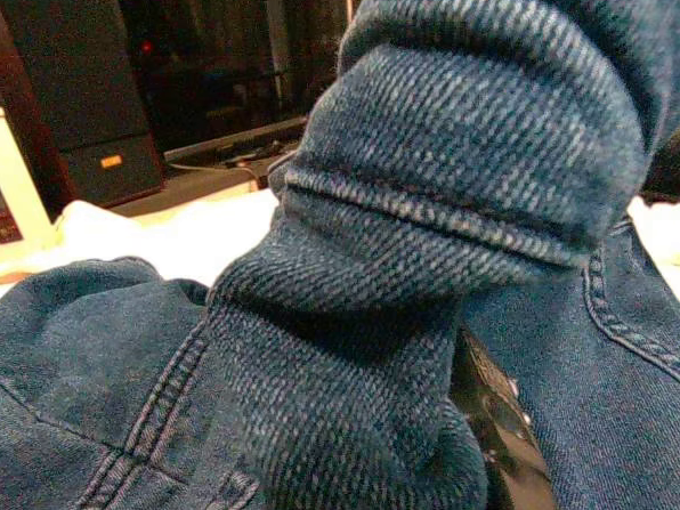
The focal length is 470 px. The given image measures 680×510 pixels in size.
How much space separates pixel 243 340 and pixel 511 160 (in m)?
0.041

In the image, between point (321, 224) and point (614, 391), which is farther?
point (614, 391)

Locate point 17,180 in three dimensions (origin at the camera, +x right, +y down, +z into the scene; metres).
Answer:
(-0.668, -0.154, 0.957)

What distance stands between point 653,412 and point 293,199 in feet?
0.300

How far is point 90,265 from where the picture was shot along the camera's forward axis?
0.189 m

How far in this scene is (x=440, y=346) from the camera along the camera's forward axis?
0.060 meters

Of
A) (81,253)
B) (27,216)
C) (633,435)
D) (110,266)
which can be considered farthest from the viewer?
(27,216)

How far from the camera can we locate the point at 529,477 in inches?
2.33

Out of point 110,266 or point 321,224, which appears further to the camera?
point 110,266

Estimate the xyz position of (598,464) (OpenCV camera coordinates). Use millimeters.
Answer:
(53, 43, 93)

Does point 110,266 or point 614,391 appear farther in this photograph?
point 110,266

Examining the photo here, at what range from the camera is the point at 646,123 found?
0.068 metres

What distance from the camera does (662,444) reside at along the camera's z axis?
0.092 m

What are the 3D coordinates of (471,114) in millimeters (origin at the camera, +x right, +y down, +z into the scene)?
(16, -17, 56)

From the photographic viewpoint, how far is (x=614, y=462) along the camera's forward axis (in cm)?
9.3

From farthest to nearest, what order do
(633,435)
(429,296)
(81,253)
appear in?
(81,253) > (633,435) > (429,296)

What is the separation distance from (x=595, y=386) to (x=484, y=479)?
0.218ft

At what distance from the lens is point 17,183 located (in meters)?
0.958

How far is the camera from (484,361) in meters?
0.075

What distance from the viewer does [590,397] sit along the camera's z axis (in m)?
0.106
